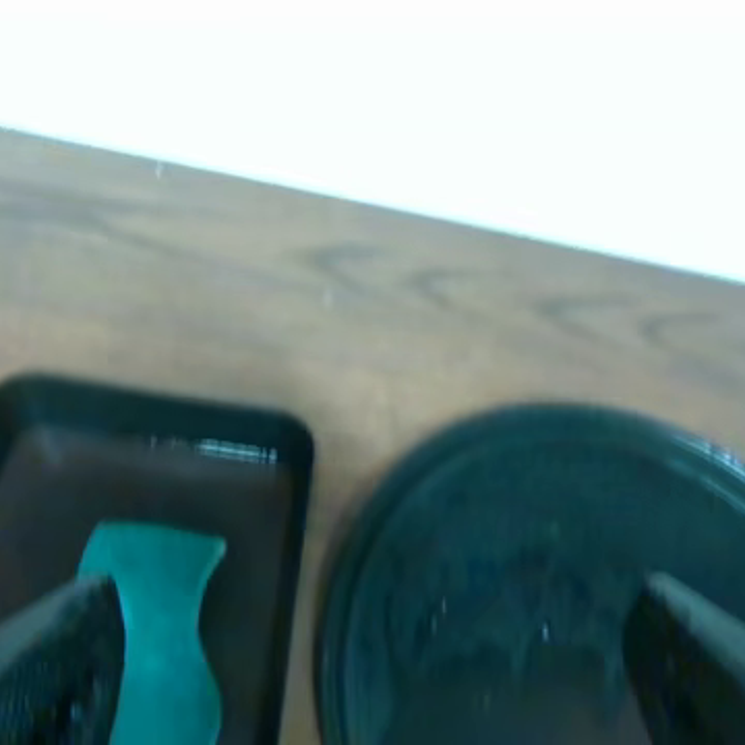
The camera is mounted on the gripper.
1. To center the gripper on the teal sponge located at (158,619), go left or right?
left
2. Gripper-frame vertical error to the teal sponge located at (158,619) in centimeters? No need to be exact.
18 down
